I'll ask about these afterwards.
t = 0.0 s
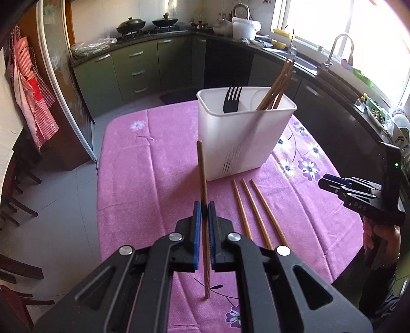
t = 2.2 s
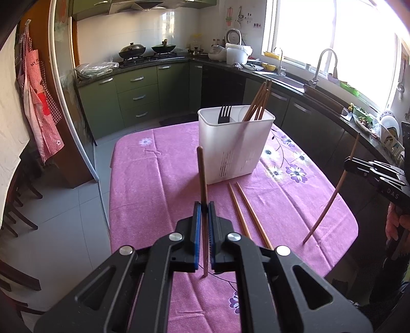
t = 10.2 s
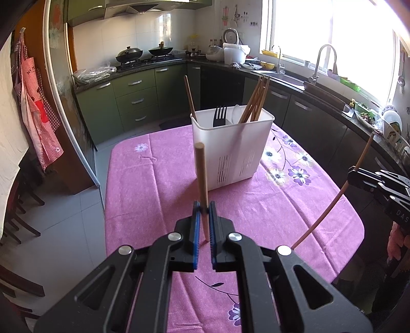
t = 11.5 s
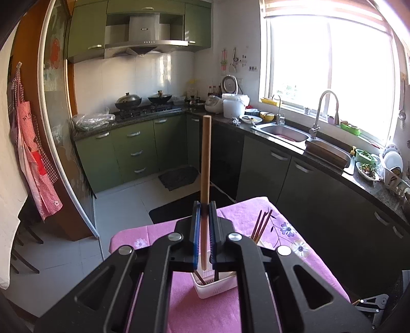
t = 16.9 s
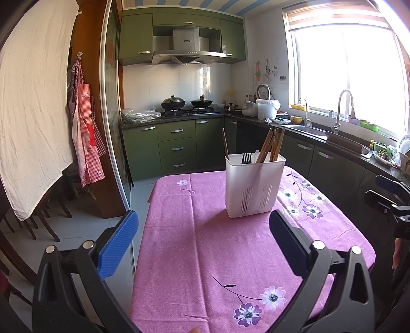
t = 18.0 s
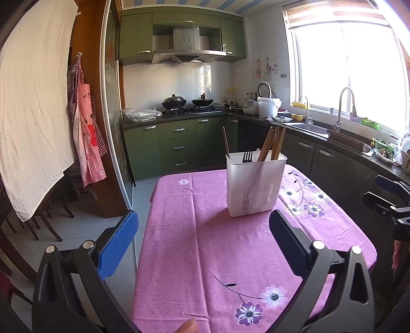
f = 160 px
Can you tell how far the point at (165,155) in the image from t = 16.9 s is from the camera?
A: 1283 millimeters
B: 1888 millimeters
B
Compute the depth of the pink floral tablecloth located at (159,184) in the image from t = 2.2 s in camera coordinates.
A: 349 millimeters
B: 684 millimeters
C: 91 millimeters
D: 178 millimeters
A
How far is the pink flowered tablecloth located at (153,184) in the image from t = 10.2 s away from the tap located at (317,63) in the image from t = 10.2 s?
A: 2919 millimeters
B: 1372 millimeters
B
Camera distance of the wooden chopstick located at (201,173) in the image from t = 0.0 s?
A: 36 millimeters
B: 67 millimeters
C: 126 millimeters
C
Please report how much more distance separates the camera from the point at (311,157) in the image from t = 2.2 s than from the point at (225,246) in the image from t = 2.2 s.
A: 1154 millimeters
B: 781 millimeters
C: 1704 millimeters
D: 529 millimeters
B
